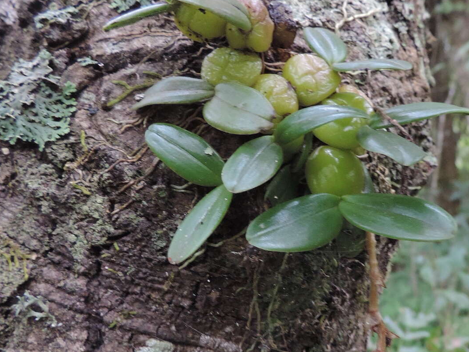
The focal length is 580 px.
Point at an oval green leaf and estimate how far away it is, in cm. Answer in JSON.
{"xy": [398, 216], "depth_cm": 22.6}
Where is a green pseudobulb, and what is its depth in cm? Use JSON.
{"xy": [334, 172], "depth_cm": 23.3}
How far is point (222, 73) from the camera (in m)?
0.238
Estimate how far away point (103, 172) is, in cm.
24.2
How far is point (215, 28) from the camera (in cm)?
24.0
